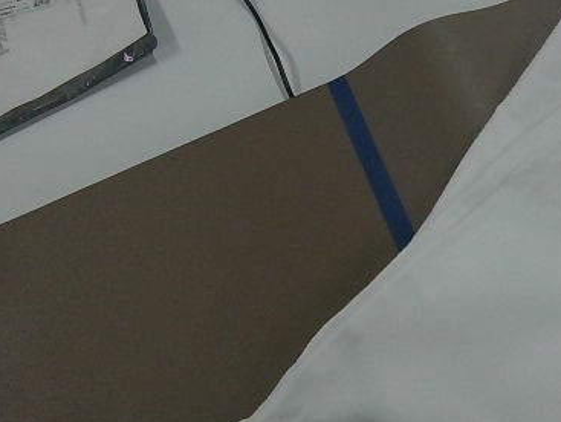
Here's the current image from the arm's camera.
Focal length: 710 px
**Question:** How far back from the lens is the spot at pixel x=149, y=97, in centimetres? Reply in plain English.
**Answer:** The range from the camera to the spot at pixel x=149, y=97 is 54.1 cm.

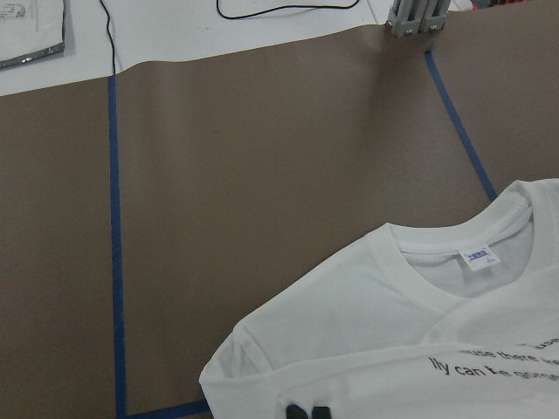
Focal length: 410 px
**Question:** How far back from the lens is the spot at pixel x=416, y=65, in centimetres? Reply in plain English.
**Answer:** The range from the camera to the spot at pixel x=416, y=65 is 50.5 cm.

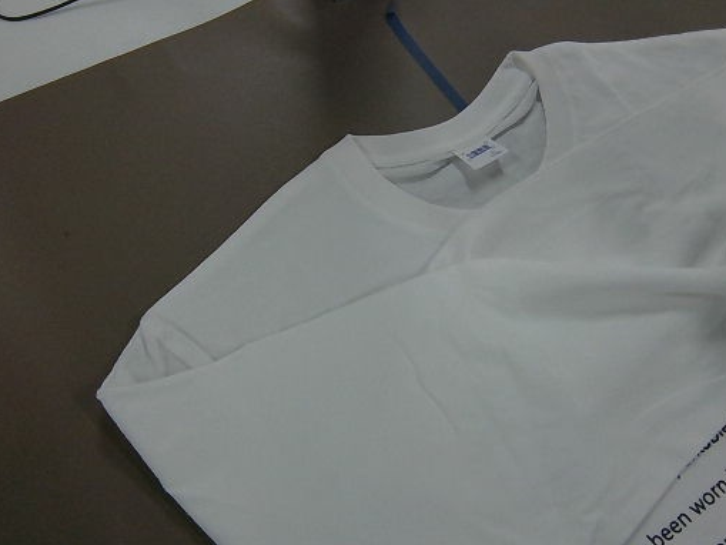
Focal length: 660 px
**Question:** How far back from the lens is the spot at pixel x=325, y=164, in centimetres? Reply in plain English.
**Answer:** The range from the camera to the spot at pixel x=325, y=164 is 44.7 cm.

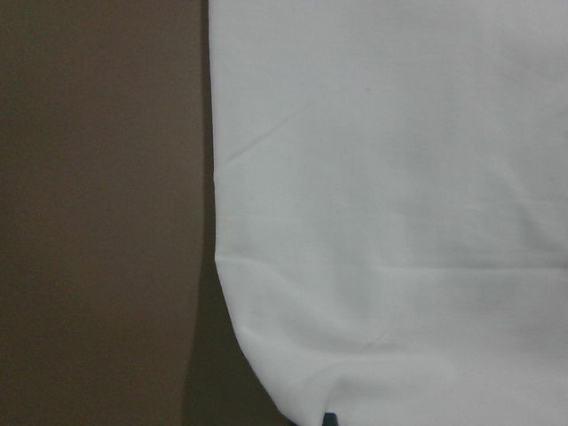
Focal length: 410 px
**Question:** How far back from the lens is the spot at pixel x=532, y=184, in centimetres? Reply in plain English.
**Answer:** The range from the camera to the spot at pixel x=532, y=184 is 25.7 cm.

